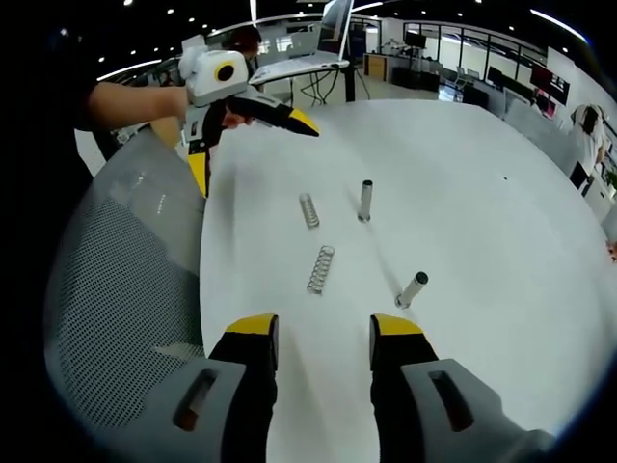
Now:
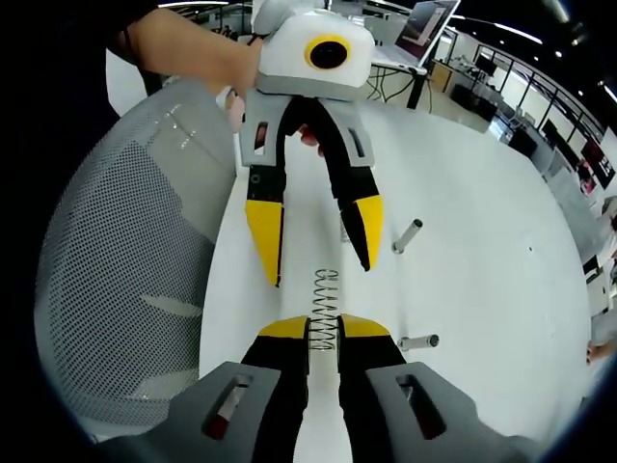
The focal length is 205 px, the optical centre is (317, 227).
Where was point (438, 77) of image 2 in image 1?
[374, 68]
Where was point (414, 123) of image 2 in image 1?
[355, 112]
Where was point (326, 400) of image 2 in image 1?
[343, 384]
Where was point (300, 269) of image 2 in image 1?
[278, 265]
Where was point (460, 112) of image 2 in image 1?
[404, 92]
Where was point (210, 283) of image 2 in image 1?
[203, 303]
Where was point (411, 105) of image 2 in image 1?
[350, 99]
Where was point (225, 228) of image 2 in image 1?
[205, 253]
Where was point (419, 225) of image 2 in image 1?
[370, 183]
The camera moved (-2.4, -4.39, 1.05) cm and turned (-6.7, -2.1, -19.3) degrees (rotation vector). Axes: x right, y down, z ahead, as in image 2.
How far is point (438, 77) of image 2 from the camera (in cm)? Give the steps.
Same point in image 1: (374, 68)
Lens distortion: too large to triangulate
Depth by eye ~ 324.4 cm
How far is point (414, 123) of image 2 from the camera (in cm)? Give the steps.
Same point in image 1: (355, 112)
Lens distortion: too large to triangulate
Depth by eye ~ 44.9 cm
